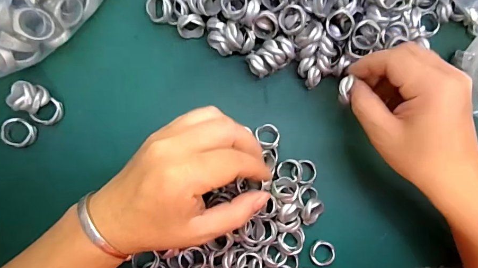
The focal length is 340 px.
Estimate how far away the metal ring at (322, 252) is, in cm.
31.2
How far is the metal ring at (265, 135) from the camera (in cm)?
29.8
